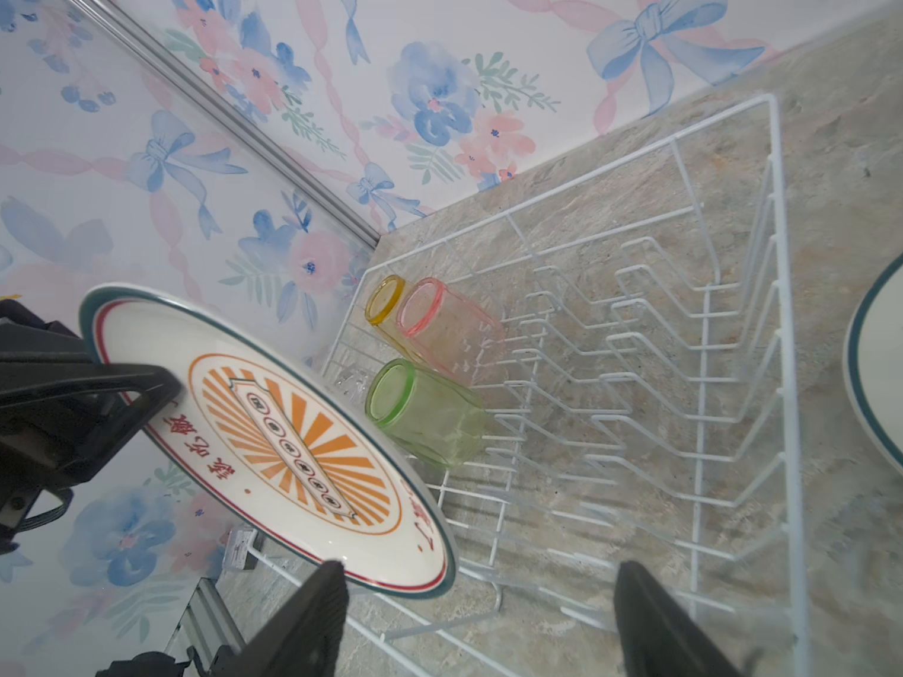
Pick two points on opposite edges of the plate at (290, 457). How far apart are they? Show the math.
Physical size ≈ 18.3 cm
Edge pixels: (81, 308), (455, 574)
Size in pixels = √((455 − 81)² + (574 − 308)²) = 459 px
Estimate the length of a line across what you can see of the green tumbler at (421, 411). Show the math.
Physical size ≈ 11.7 cm
Edge pixels: (371, 384), (482, 443)
Size in pixels = √((482 − 371)² + (443 − 384)²) = 126 px
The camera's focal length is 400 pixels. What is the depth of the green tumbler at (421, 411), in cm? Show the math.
Distance = focal length × physical size / size in pixels = 400 × 11.7 / 126 = 37.1 cm
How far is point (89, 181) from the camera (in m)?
0.634
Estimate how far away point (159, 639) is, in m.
0.678
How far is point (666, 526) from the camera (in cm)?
26.8
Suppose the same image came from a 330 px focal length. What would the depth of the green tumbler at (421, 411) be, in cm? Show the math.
Distance = focal length × physical size / size in pixels = 330 × 11.7 / 126 = 30.6 cm
